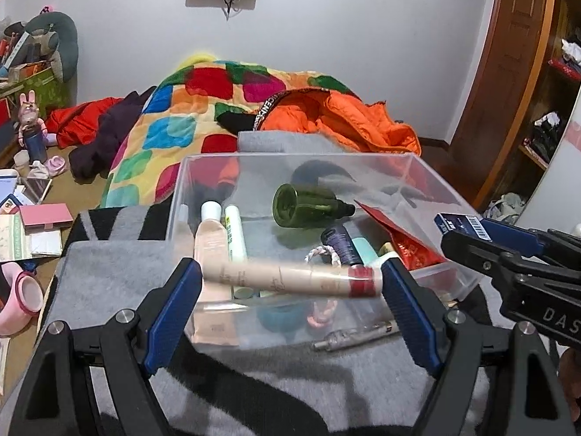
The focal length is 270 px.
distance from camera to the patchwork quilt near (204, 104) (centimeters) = 70.3
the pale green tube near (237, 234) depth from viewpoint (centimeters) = 24.3
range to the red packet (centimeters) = 22.7
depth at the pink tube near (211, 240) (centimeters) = 23.5
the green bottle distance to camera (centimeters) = 25.3
